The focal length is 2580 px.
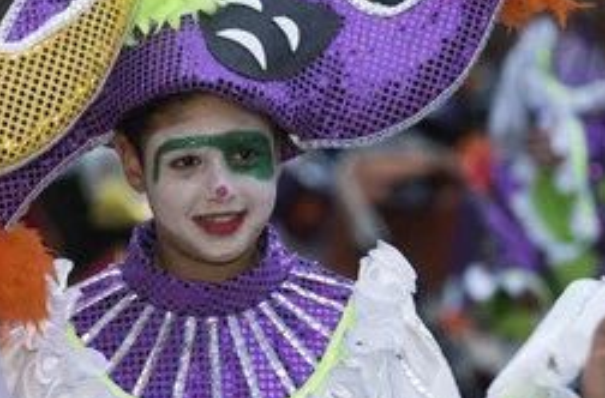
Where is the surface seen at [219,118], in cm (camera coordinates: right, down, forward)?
(-14, -14, 438)

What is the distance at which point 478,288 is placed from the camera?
988cm

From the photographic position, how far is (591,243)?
28.7 ft

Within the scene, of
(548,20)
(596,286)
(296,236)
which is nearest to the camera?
(596,286)

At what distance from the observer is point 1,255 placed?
14.2ft

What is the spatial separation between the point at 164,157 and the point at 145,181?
4.0 inches

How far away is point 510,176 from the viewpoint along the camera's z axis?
9.54 metres

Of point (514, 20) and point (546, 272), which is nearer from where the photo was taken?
point (514, 20)

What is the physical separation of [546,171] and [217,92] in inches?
196

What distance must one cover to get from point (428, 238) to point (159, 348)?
941 centimetres

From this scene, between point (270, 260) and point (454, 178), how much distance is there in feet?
29.8

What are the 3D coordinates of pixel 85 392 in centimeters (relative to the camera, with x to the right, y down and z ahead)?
(-37, 33, 434)

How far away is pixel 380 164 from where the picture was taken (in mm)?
13813

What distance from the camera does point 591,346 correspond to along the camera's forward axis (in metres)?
3.85

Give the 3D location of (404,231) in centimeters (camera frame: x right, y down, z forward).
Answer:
(54, 17, 1377)

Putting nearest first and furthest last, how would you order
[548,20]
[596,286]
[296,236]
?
1. [596,286]
2. [548,20]
3. [296,236]

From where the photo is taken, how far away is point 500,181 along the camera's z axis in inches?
379

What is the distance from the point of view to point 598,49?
27.5ft

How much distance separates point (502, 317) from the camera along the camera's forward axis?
33.2ft

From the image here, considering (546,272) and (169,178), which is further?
(546,272)

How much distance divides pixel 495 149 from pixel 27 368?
18.3ft

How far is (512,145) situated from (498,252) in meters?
0.41

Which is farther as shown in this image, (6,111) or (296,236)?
(296,236)
